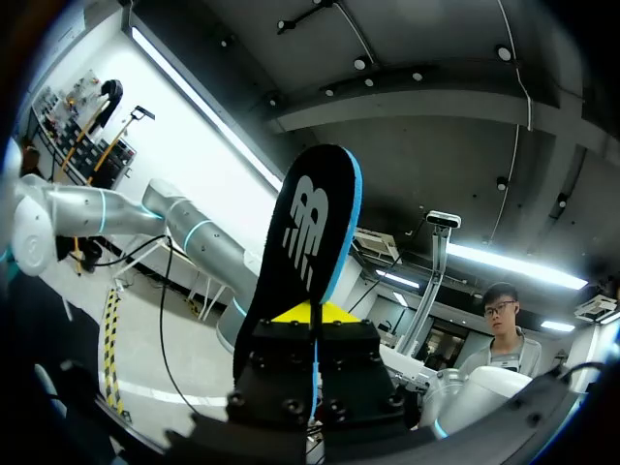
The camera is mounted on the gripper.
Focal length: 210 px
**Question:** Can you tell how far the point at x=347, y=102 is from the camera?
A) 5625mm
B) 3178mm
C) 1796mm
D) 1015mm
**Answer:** C

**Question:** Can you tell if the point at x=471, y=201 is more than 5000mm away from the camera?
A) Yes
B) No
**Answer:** B

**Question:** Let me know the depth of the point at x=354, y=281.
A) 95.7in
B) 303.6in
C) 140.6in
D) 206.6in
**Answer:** D

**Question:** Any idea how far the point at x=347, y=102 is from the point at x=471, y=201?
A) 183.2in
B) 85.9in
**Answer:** B

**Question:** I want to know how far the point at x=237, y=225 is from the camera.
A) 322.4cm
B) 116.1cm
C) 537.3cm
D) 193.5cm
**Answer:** A

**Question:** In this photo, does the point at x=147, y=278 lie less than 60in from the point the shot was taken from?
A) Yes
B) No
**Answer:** B

